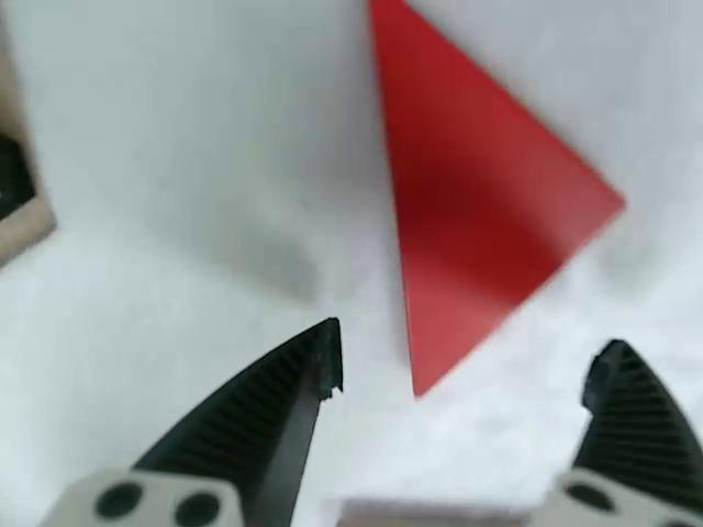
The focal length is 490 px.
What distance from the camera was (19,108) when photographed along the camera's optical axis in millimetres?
114

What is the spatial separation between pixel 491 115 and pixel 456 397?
8.2cm

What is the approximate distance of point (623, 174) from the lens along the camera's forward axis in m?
0.115

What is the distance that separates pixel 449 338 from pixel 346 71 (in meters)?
0.073

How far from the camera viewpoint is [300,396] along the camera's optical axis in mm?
104

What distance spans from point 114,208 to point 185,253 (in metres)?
0.020

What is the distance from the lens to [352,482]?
164 millimetres

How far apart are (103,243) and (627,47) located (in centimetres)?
13.0

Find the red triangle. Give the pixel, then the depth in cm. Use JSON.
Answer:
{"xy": [472, 220], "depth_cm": 12.2}

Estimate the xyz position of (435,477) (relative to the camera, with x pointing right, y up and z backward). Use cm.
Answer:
(2.3, -6.9, -16.2)

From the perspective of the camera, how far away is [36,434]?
0.521ft

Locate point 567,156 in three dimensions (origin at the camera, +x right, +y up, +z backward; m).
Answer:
(0.046, 0.025, -0.114)

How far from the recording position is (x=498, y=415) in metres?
0.150

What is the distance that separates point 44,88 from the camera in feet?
0.366

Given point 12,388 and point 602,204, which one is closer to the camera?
point 602,204

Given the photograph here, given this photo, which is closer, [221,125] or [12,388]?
[221,125]

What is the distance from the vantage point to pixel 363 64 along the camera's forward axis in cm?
10.8
